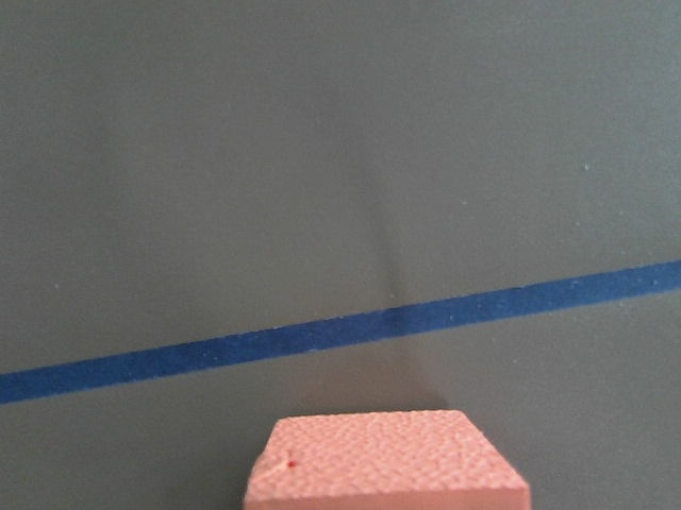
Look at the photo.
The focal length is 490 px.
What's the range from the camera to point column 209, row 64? 6.6in.
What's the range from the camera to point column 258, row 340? 6.5in.
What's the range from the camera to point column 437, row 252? 6.5in.
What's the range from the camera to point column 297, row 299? 6.5in.
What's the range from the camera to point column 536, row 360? 6.4in.
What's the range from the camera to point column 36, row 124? 6.6in.
